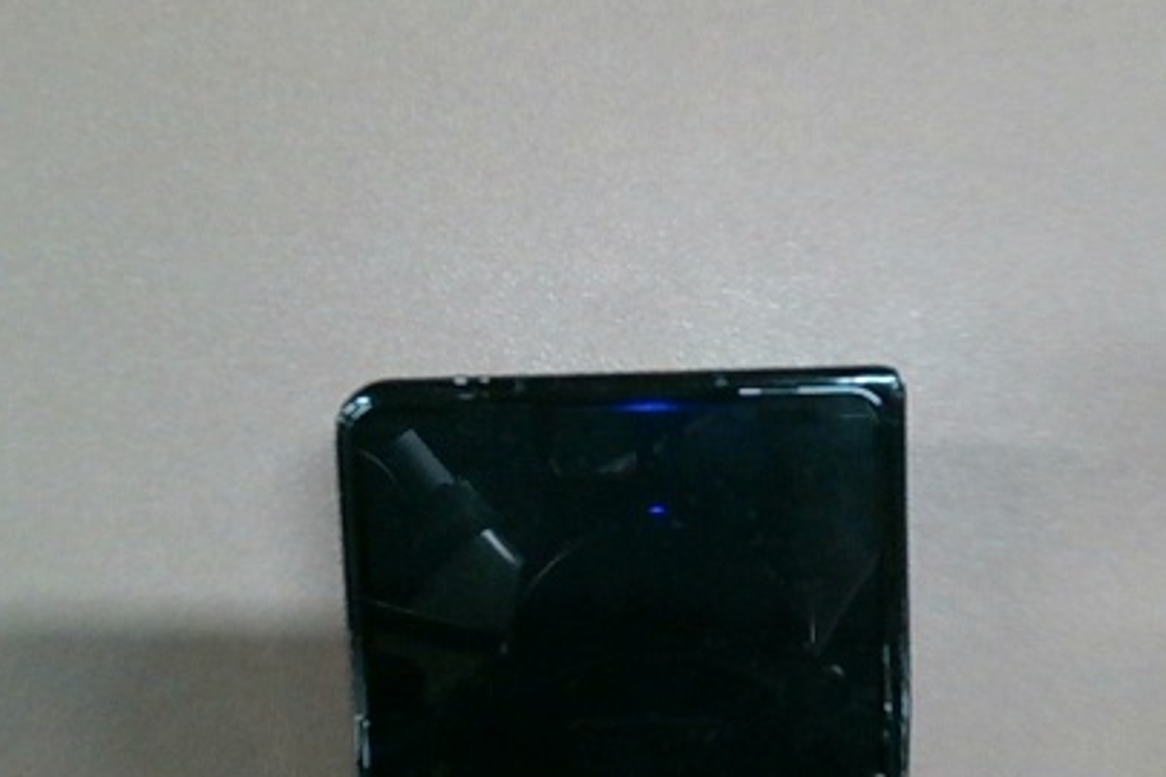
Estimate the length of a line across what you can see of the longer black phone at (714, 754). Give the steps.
Actual size ≈ 7.0 cm
Endpoints: (359, 760), (906, 751)
Size in the image = sqrt((906 - 359)^2 + (760 - 751)^2) = 547 px
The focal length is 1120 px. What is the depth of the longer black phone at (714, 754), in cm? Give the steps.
Depth = focal length * actual size / size in the image = 1120 * 7.0 / 547 = 14.3 cm
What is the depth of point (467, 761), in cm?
14.1
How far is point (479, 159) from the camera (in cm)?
17.8
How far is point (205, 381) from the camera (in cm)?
17.0
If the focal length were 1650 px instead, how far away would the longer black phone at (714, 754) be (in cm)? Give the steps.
Depth = focal length * actual size / size in the image = 1650 * 7.0 / 547 = 21.1 cm
